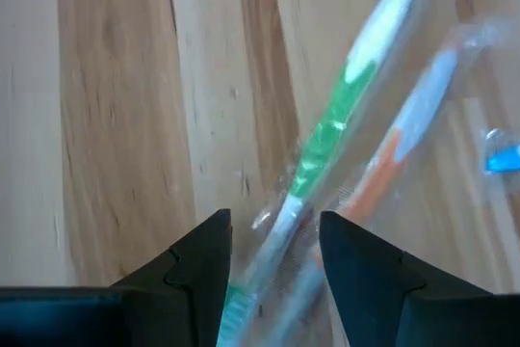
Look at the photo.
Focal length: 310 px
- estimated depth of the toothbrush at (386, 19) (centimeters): 13.4
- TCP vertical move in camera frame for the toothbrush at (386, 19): up
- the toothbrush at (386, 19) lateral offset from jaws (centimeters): 5.0 to the right
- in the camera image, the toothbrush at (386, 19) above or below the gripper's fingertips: above
